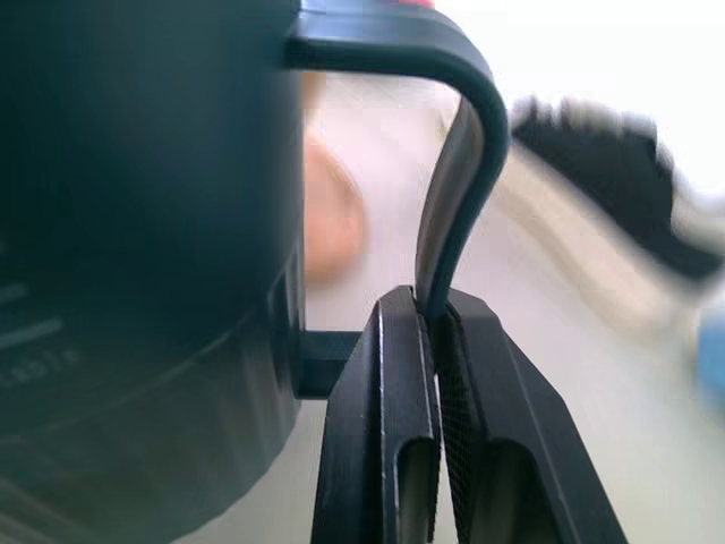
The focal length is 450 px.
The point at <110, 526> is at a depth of 8.4 cm.
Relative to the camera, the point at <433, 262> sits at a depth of 7.3 cm.
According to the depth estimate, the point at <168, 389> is 6.6 cm from the camera.
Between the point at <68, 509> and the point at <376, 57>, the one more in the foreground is the point at <376, 57>.
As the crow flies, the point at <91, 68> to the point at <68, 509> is 7.2 cm.
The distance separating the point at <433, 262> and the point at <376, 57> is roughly 3.2 cm.
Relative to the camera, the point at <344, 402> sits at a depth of 6.3 cm.
